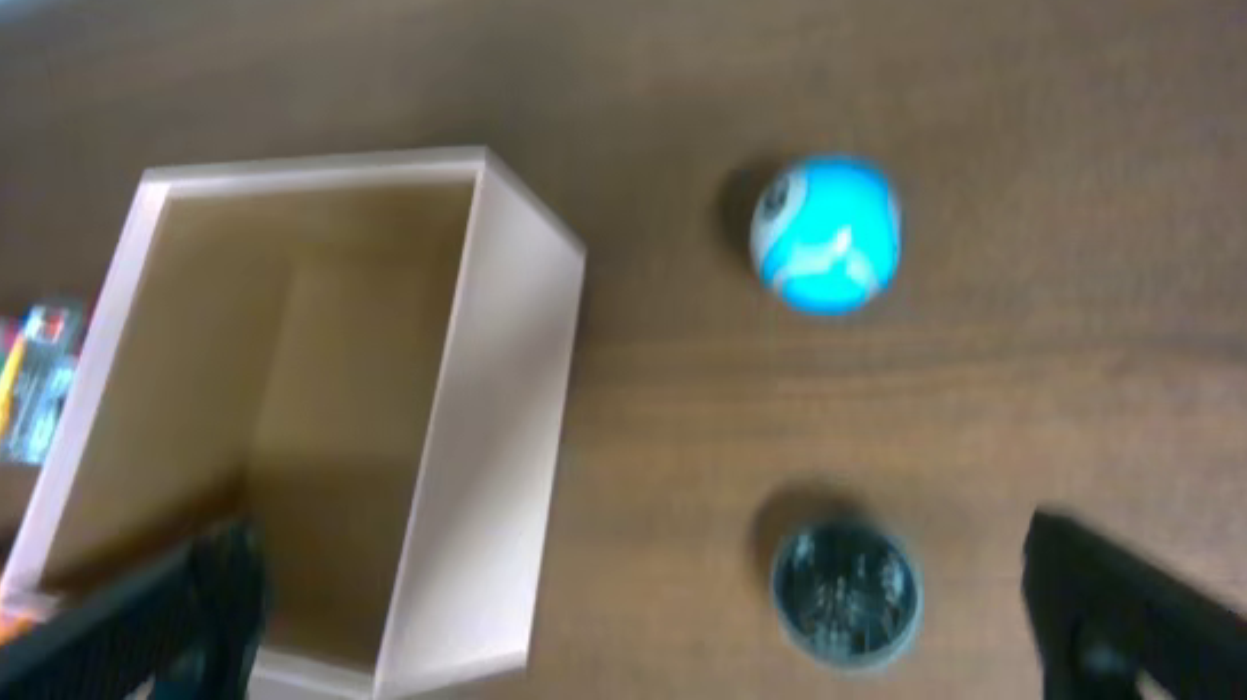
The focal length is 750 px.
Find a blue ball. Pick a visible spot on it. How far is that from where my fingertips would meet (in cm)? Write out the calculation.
Where the fingertips would meet: pixel (623, 558), depth ≈ 9.5 cm
Blue ball: pixel (827, 218), depth ≈ 27.8 cm
Ahead = object depth − fingertip depth = 27.8 − 9.5 = 18.3 cm
Right of the fingertips ≈ 7.6 cm
Down from the fingertips ≈ -6.0 cm
Total distance = √(ahead² + right² + down²) = √(18.3² + 7.6² + (-6.0)²) = 20.7 cm
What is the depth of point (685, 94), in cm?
39.1
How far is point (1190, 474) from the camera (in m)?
0.261
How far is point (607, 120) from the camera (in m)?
0.402
